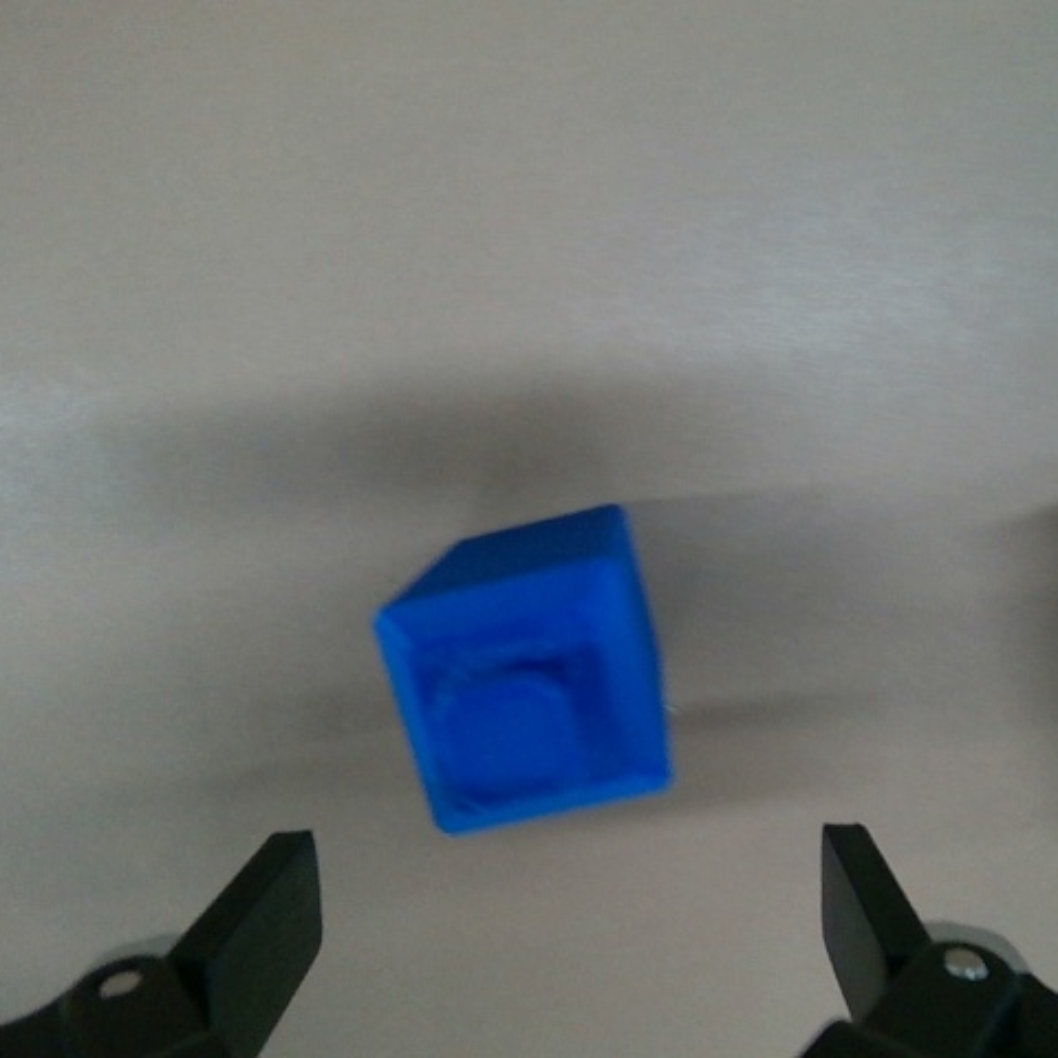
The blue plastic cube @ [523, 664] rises 68 millimetres from the table.
